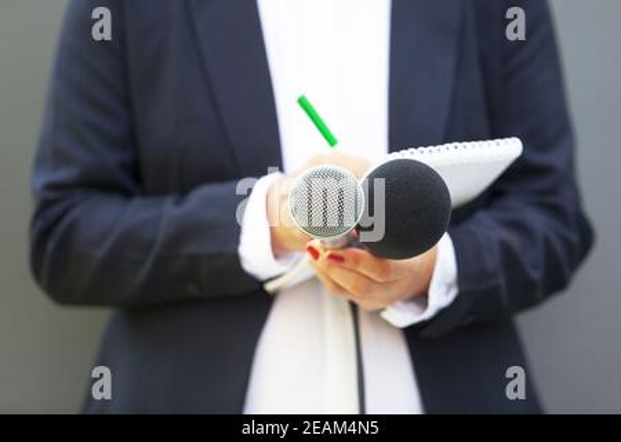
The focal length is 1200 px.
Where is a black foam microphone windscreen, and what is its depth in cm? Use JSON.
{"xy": [405, 209], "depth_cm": 84.5}
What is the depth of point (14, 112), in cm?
126.8
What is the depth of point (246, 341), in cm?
108.5
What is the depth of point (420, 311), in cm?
107.2
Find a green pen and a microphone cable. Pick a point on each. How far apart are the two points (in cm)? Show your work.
Green pen: at (318, 120), depth ≈ 93.7 cm
Microphone cable: at (359, 359), depth ≈ 107.8 cm
Gap across the image ≈ 20.6 cm
Depth gap = 107.8 − 93.7 = 14.1 cm
Distance = √(gap across the image² + depth gap²) = √(20.6² + 14.1²) = 25.0 cm
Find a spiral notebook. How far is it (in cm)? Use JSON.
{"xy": [451, 169], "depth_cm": 97.6}
